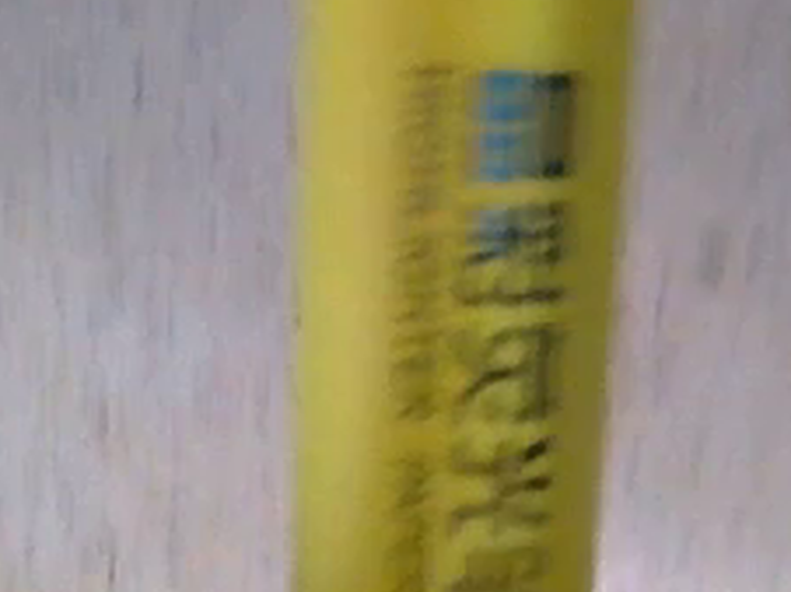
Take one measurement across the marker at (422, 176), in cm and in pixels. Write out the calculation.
Physical size ~ 1.4 cm
Endpoints: (302, 171), (617, 186)
Size in the image = sqrt((617 - 302)**2 + (186 - 171)**2) = 315 px
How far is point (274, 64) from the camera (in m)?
0.205
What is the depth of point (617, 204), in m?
0.063
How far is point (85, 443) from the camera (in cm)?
23.5
